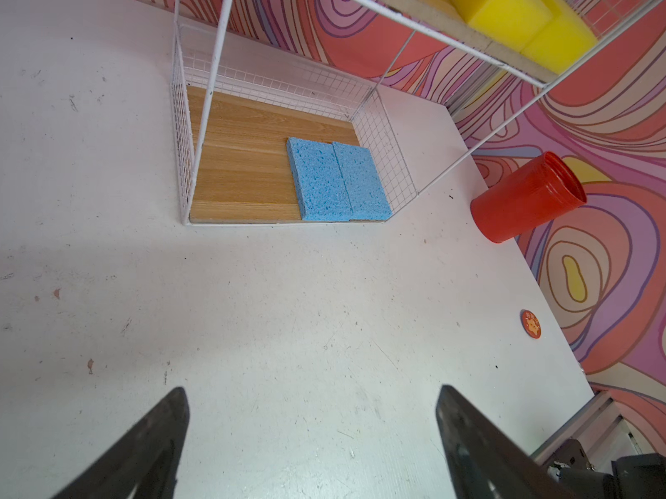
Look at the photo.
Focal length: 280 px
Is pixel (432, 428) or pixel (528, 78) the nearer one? Between pixel (432, 428) and pixel (528, 78), the lens is nearest to pixel (528, 78).
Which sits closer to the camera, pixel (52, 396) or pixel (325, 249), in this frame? Measured from the camera, the closer of pixel (52, 396) and pixel (325, 249) is pixel (52, 396).
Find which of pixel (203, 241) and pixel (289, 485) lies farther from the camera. Of pixel (203, 241) and pixel (289, 485), the one sitting further away is pixel (203, 241).
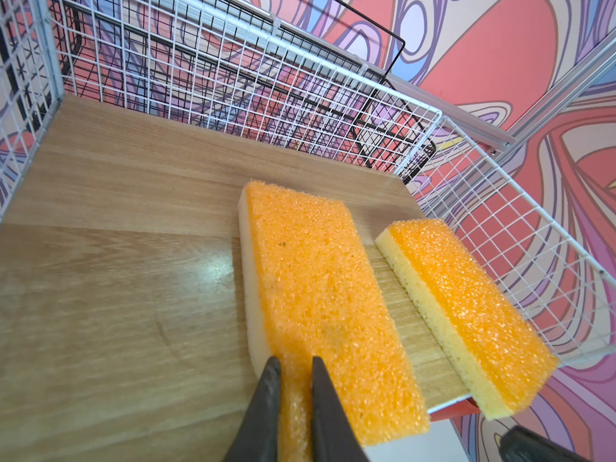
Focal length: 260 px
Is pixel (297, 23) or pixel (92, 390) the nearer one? Between pixel (297, 23) and pixel (92, 390), the lens is nearest to pixel (92, 390).
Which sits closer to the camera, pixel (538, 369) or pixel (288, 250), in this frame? Measured from the camera, the closer of pixel (538, 369) and pixel (288, 250) is pixel (288, 250).
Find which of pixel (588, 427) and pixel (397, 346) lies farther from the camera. Of pixel (588, 427) and pixel (397, 346), the one sitting further away is pixel (588, 427).
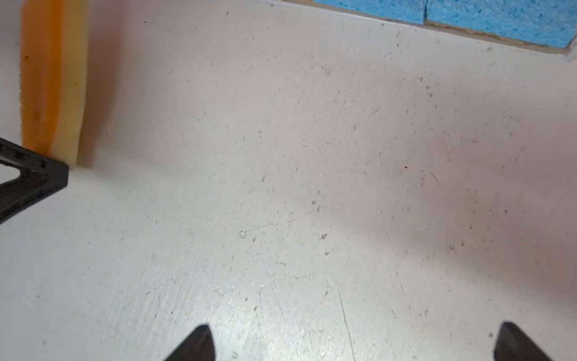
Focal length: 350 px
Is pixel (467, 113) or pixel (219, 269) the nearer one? Between pixel (467, 113) and pixel (219, 269), the lens is nearest to pixel (467, 113).
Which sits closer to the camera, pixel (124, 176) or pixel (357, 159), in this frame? Measured from the camera, the closer of pixel (124, 176) and pixel (357, 159) is pixel (357, 159).
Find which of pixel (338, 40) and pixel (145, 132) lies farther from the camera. Of pixel (338, 40) and pixel (145, 132), the one sitting further away is pixel (145, 132).
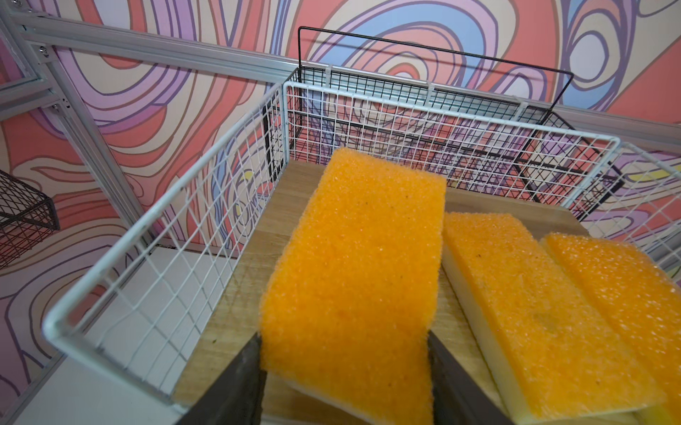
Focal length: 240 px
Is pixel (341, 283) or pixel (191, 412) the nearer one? Between pixel (341, 283) and pixel (191, 412), the lens is nearest to pixel (191, 412).
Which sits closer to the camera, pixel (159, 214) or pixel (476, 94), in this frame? Measured from the camera, the closer of pixel (159, 214) and pixel (476, 94) is pixel (159, 214).
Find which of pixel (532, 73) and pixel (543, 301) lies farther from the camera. Of pixel (532, 73) and pixel (543, 301), the one sitting further away is pixel (532, 73).
